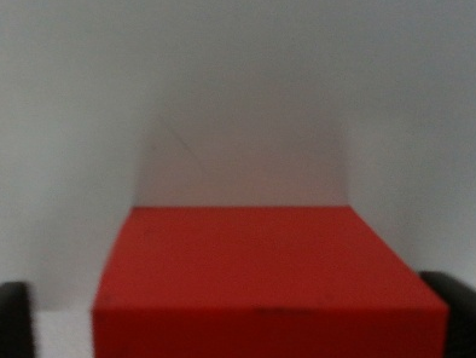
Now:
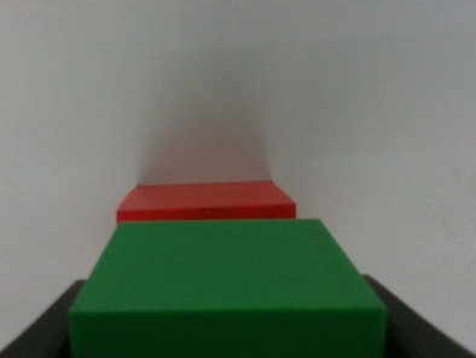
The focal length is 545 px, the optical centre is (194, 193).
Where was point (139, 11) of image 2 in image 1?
out of view
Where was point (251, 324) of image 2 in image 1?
moved
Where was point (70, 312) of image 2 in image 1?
on the gripper
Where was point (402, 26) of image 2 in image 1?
out of view
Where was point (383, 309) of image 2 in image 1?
on the gripper
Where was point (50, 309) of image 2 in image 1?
on the gripper
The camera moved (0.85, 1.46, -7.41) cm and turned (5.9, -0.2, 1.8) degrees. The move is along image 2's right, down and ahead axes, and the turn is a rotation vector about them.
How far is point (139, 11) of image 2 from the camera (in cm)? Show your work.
Match in image 1: out of view, so can't triangulate
Estimated depth ≈ 18.7 cm
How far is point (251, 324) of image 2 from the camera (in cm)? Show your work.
Match in image 1: it moved, so can't triangulate
Estimated depth ≈ 9.1 cm
